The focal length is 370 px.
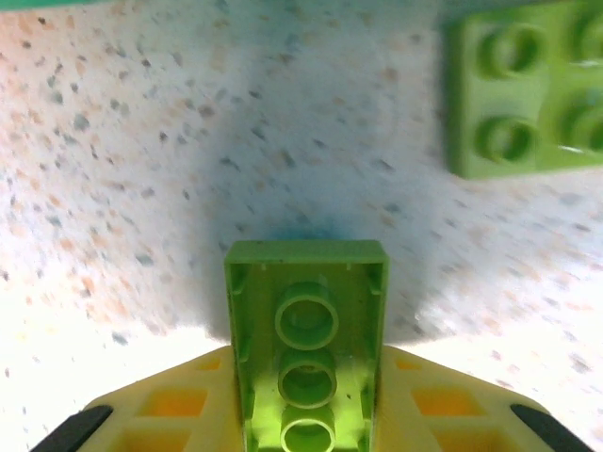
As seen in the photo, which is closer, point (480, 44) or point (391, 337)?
point (480, 44)

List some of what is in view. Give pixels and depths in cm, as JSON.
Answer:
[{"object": "lime brick", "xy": [306, 363], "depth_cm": 8.3}]

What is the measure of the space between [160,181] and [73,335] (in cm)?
5.3

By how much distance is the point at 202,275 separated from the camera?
95mm

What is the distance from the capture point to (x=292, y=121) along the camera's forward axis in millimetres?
83

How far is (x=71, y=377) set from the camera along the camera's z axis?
0.350 ft

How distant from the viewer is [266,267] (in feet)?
0.260

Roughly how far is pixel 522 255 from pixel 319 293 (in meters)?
0.054

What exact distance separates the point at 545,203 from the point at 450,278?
1.12 inches

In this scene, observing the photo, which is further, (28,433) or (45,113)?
(28,433)

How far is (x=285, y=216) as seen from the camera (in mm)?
90

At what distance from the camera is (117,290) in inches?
3.82

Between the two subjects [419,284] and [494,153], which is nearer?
[494,153]

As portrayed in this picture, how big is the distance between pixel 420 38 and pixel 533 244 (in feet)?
0.186

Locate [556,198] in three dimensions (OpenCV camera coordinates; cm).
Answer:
(6.1, -0.8, 8.7)

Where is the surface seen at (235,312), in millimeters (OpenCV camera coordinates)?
(-14, 17, 78)

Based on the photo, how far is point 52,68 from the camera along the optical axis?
0.080m

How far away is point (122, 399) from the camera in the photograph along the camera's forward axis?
6.6cm
